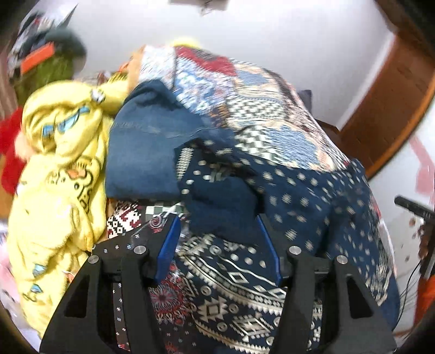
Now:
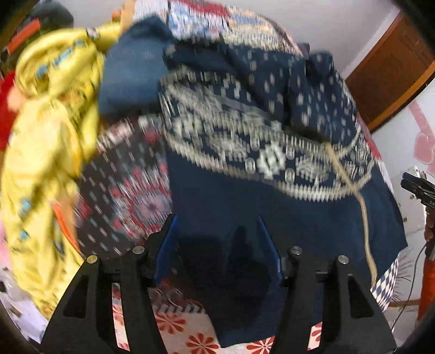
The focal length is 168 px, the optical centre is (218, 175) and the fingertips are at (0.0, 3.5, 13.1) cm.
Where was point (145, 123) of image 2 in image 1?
[152, 213]
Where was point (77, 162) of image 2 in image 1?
[88, 239]
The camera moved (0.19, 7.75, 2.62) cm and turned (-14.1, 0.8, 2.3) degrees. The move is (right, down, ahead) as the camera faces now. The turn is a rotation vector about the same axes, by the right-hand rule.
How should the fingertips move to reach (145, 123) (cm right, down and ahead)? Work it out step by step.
Same point in image 1: (152, 213)
Lens distortion: too large to triangulate
Depth by eye: about 22.1 cm
Right of the camera: about -10.6 cm
Down from the camera: about -7.7 cm
Offset = (right, down, depth) - fingertips = (-10.6, -7.7, 22.1) - (0.0, 3.5, 13.1) = (-10.6, -11.2, 9.0) cm
Is that point where the fingertips would close? no
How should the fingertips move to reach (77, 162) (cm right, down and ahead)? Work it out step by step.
Same point in image 1: (88, 239)
Lens distortion: too large to triangulate
Depth by eye: about 16.9 cm
Right of the camera: about -19.3 cm
Down from the camera: about -1.8 cm
Offset = (right, down, depth) - fingertips = (-19.3, -1.8, 16.9) - (0.0, 3.5, 13.1) = (-19.3, -5.3, 3.8) cm
Is that point where the fingertips would close? no
